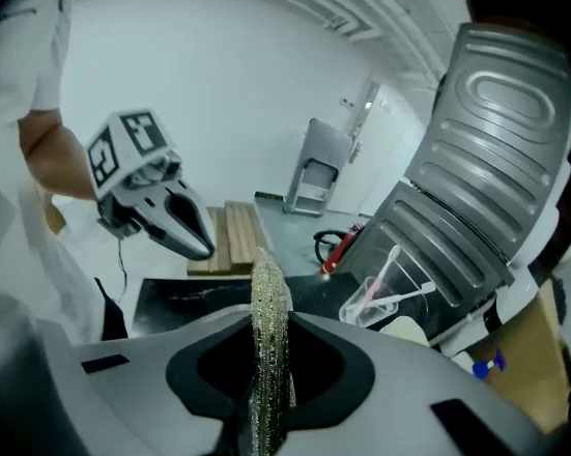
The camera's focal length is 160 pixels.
**Compute the depth of the spot at pixel [159, 187] in camera coordinates.
A) 0.09 m
B) 0.03 m
C) 0.15 m
D) 0.05 m**
C

**Compute the depth of the spot at pixel [298, 293] in camera coordinates.
A) 1.50 m
B) 3.28 m
C) 0.31 m
D) 0.69 m**
C

**Compute the depth of the spot at pixel [245, 133] in camera coordinates.
A) 2.94 m
B) 2.08 m
C) 1.04 m
D) 1.47 m**
D

**Compute the depth of the spot at pixel [245, 239] in camera coordinates.
A) 1.40 m
B) 0.77 m
C) 0.23 m
D) 0.42 m**
A

**Compute the depth of the spot at pixel [333, 173] in camera coordinates.
A) 1.88 m
B) 3.09 m**
A

**Compute the depth of the spot at pixel [353, 221] in camera coordinates.
A) 2.58 m
B) 4.71 m
C) 8.60 m**
A

**Is the spot at pixel [332, 159] at less than 3 m from the camera?
A) No
B) Yes**
B

